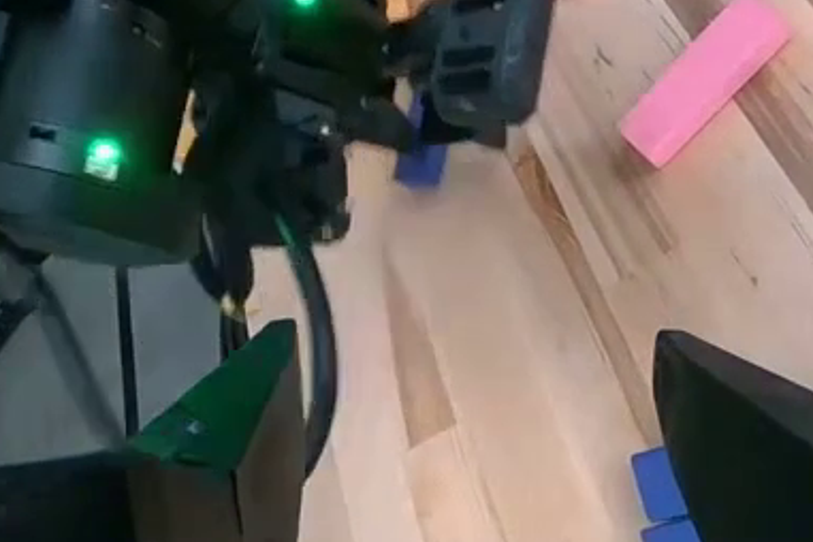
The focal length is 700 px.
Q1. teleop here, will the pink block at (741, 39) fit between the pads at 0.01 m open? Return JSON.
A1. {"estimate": false}

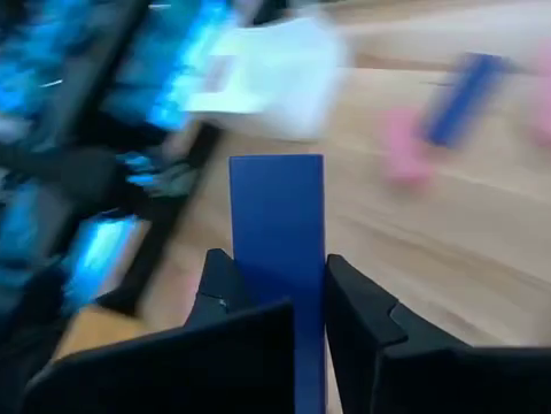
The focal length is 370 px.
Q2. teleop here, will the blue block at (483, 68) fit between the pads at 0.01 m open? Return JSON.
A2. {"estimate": false}

